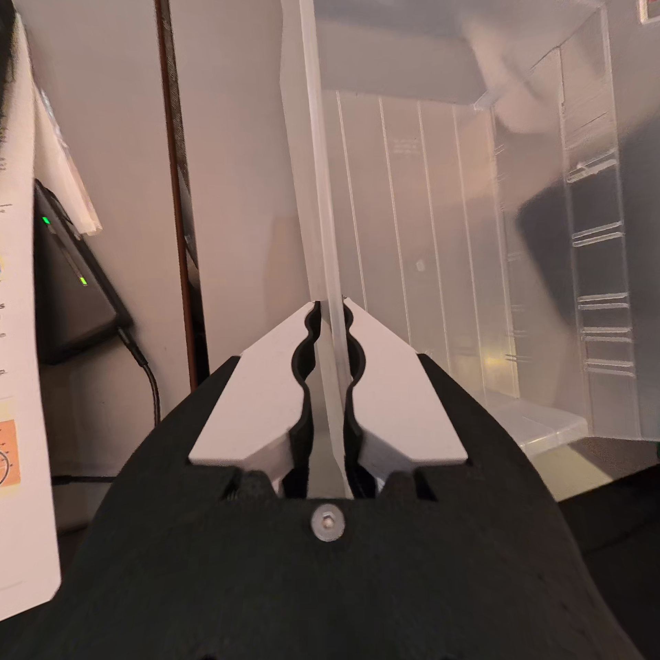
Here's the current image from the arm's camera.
Pixel [411, 426] lies at a distance from the brown vertical strip at [175, 178] of about 29.1 centimetres.
The white printed sheet at [21, 357] is at a depth of 16.2 centimetres.
The distance of the white printed sheet at [21, 357] from pixel [300, 181] is about 19.2 centimetres.
Pixel [501, 143] has a depth from the camera of 22.6 centimetres.
